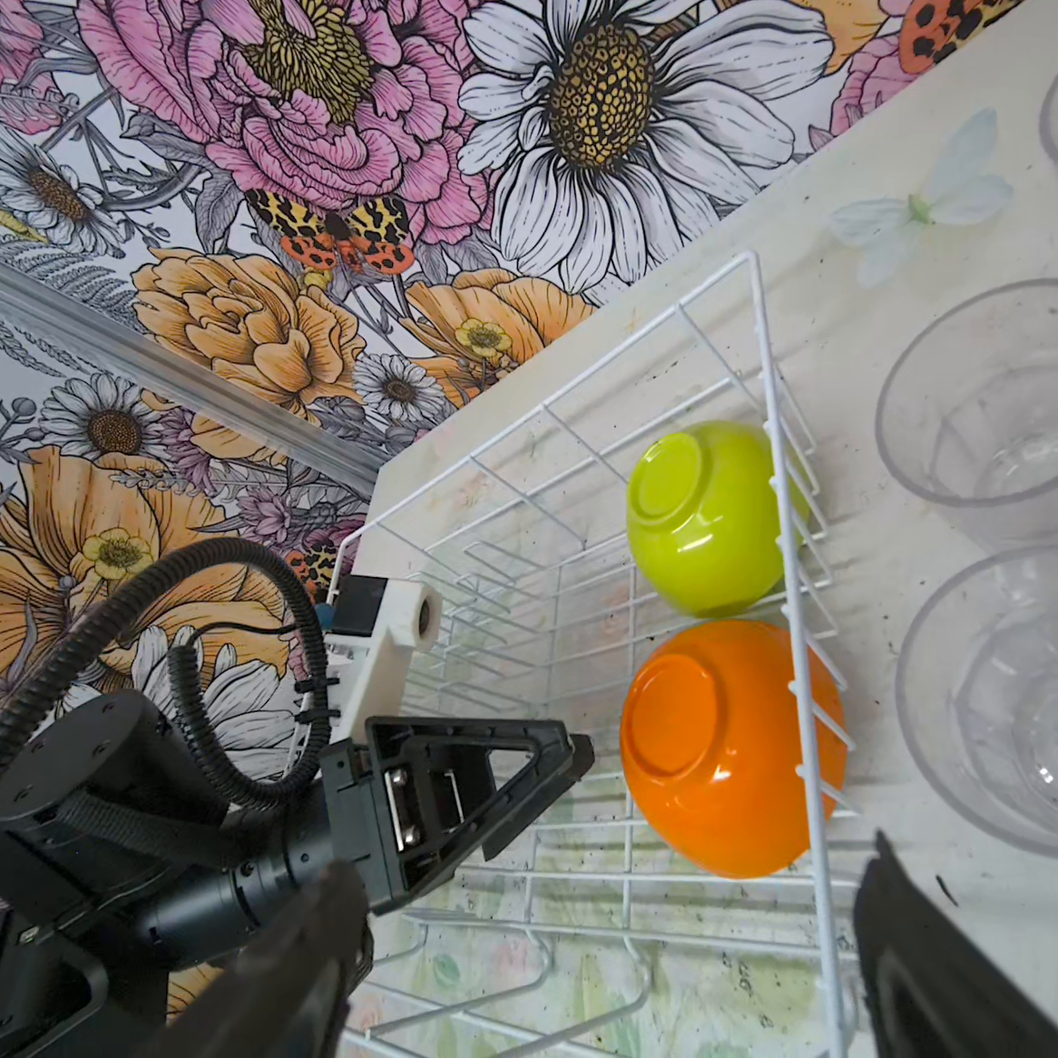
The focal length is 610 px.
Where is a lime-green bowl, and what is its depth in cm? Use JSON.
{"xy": [705, 519], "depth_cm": 31.1}
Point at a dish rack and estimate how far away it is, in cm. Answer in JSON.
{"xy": [553, 458], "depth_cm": 58.3}
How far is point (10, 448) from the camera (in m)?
0.67
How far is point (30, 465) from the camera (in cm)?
68.4
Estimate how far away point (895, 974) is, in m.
0.08
